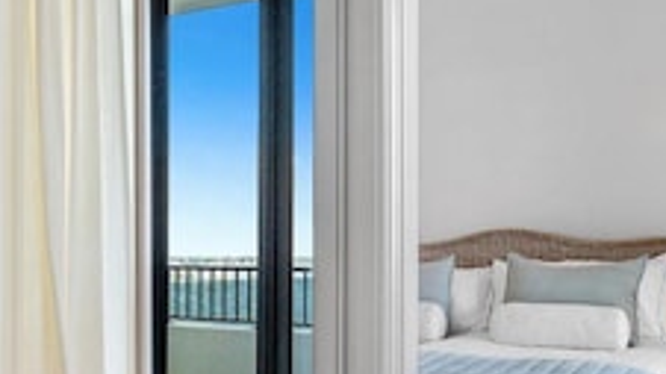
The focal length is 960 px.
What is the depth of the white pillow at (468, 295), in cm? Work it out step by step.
Opposite edges: (471, 267), (470, 333)
True size ≈ 32.3 cm
Size in the image = √((471 − 470)² + (333 − 267)²) = 66 px
Depth = focal length × true size ÷ size in the image = 960 × 32.3 ÷ 66 = 469.8 cm
